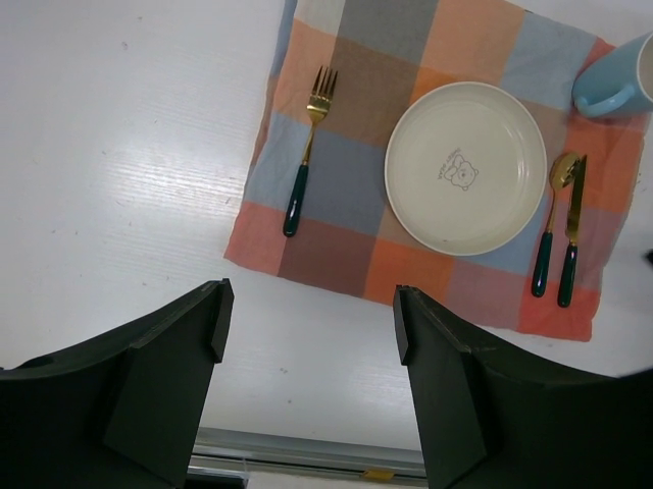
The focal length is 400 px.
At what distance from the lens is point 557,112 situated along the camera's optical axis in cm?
48.7

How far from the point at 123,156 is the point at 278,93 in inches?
7.14

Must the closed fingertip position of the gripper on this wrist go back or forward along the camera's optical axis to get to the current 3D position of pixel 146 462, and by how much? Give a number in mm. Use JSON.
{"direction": "back", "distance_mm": 60}

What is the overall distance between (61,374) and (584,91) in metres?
0.57

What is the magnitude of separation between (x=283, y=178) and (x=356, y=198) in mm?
88

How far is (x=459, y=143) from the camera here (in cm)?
47.6

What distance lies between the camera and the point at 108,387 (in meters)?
0.07

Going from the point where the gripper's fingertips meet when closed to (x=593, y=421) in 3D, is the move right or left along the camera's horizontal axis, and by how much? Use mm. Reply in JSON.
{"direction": "right", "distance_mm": 37}

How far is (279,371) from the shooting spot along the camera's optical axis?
483 millimetres

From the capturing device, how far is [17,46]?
408mm

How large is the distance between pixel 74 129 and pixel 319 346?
36.4cm

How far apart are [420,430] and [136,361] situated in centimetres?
8.2

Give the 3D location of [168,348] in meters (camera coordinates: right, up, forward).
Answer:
(-0.040, -0.025, 0.101)

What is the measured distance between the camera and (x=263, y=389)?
483mm

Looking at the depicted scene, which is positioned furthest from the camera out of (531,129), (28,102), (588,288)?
(588,288)

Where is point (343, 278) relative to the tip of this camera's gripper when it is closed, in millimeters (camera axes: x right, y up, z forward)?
(26, -19, 327)

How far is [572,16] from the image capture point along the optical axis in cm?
48.3

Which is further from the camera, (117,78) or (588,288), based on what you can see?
(588,288)

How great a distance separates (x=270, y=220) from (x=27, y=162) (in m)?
0.26

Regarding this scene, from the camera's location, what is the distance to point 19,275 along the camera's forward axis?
0.43m

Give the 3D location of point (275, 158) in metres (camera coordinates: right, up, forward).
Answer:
(-0.056, 0.100, 0.445)

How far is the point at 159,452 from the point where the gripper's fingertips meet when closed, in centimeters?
7.2

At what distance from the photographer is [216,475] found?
48.3 centimetres

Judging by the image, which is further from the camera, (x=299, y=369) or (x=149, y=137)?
(x=299, y=369)

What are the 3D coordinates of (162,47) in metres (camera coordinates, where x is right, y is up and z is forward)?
(-0.176, 0.216, 0.427)

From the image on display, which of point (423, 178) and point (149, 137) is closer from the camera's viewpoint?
point (149, 137)

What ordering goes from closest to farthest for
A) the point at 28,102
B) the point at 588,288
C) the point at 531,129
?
the point at 28,102 → the point at 531,129 → the point at 588,288
